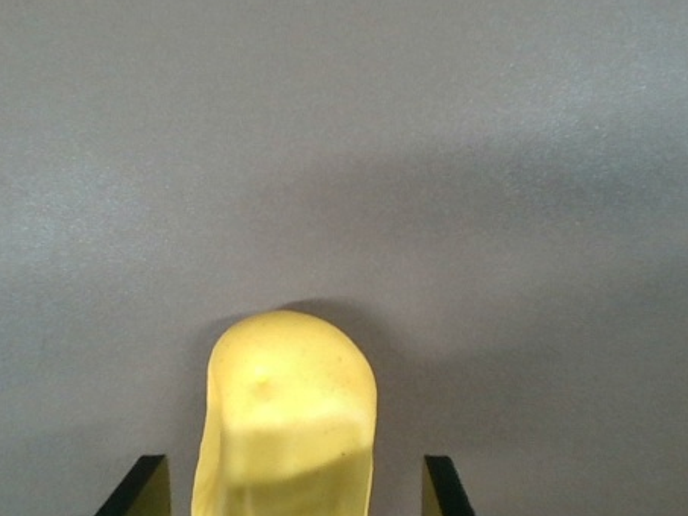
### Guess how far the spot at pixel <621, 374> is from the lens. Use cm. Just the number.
21.0

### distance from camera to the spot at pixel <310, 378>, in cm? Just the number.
16.2

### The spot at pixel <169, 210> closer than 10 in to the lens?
yes

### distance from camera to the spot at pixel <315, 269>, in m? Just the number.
0.206

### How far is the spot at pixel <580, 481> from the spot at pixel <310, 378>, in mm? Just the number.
119

